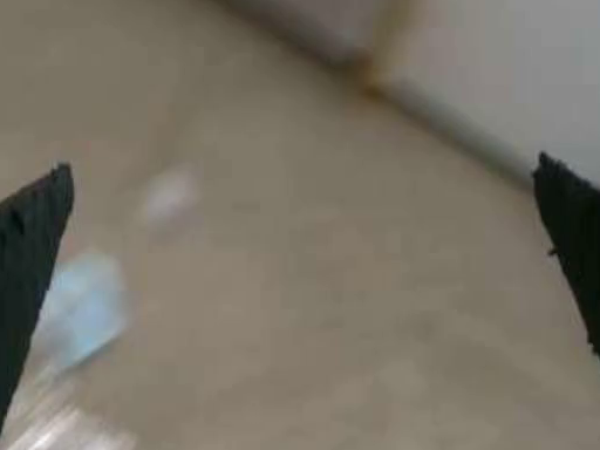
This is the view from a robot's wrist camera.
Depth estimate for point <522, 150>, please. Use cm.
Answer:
Its depth is about 259 cm.
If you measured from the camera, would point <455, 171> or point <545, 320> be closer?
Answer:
Point <545, 320> is in front.
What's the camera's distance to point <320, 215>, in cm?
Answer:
I'd say 135 cm.
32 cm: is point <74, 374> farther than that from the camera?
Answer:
yes
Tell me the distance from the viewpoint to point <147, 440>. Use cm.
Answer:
68 cm from the camera.
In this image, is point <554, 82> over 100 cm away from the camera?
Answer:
yes
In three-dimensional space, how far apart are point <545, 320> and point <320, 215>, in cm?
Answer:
The distance is about 70 cm.
